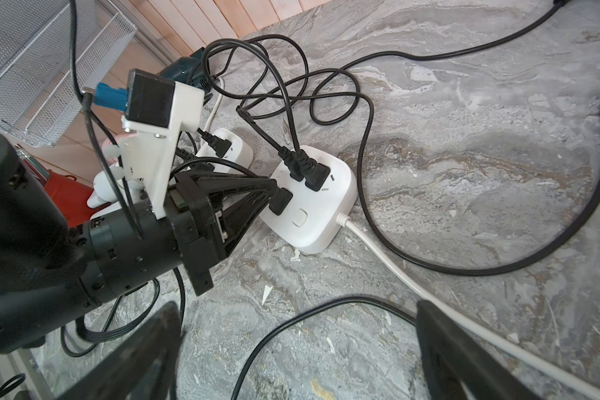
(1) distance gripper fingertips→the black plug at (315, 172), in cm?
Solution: 17.6 centimetres.
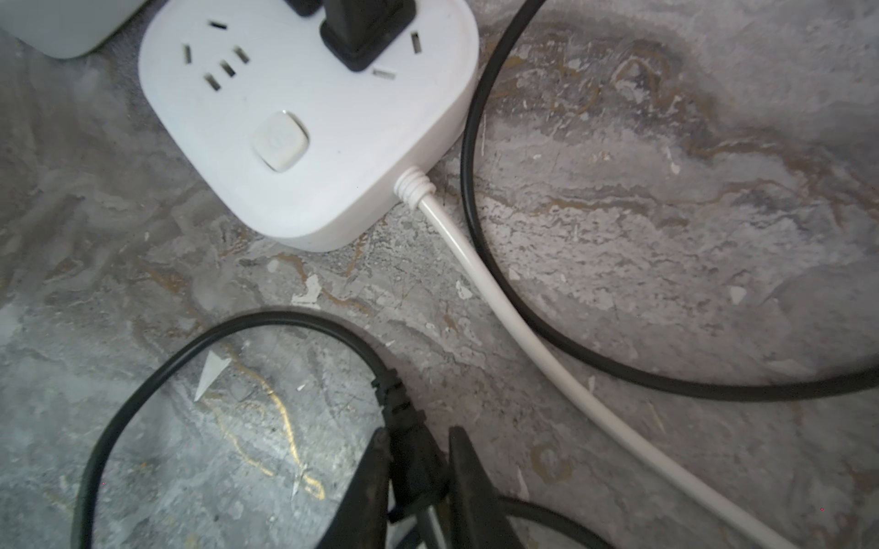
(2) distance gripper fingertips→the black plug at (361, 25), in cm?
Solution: 11.8 centimetres.
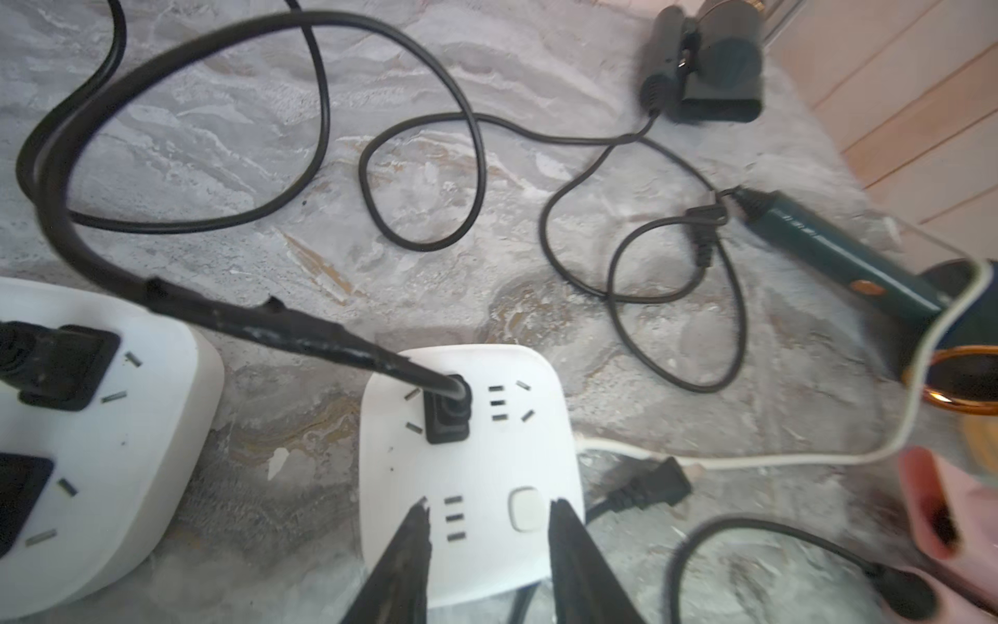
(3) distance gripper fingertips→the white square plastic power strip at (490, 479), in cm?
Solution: 5.6 centimetres.
